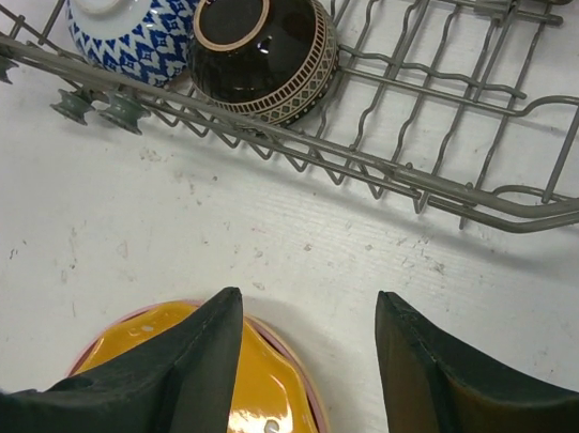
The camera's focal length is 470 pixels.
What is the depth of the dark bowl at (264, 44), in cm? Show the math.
Physical size: about 9.6 cm
Edges: (193, 35), (336, 66)
Apparent size = sqrt((336 - 193)^2 + (66 - 35)^2) = 146 px
Depth = focal length * physical size / apparent size = 470 * 9.6 / 146 = 30.9 cm
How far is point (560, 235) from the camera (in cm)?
28.5
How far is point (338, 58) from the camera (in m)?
0.331
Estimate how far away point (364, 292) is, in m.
0.312
